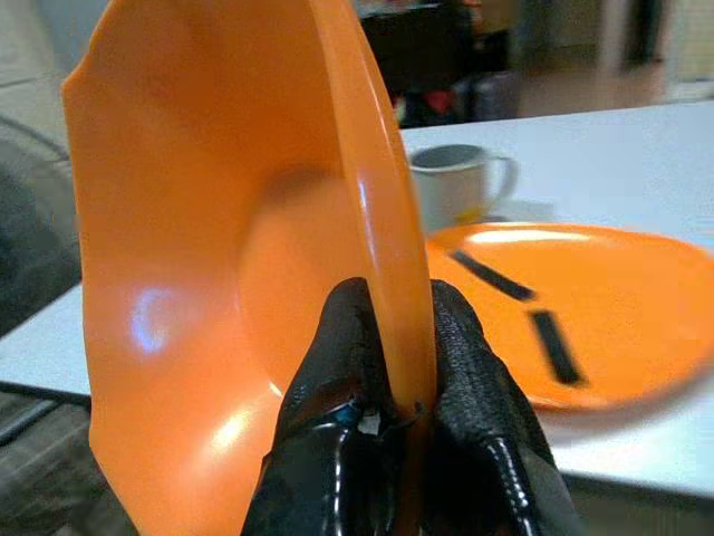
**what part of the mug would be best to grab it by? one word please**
handle

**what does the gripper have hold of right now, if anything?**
the rim of an orange dish

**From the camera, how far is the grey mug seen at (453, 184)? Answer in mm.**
433 millimeters

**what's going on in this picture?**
a black gripper is holding an orange dish by its rim above a white table, with another orange plate with two dark strips on it and a light-coloured mug behind it.

